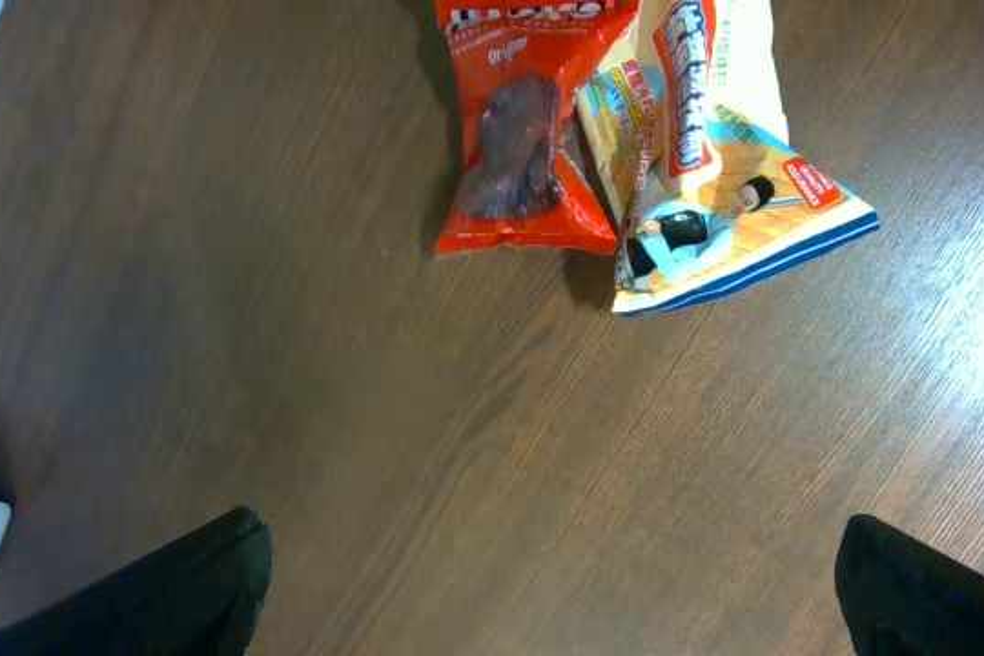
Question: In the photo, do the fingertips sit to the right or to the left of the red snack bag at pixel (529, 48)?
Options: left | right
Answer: right

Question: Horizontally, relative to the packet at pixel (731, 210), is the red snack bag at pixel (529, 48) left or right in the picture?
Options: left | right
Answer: left

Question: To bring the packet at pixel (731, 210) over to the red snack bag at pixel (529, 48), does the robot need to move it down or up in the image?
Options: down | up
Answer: up

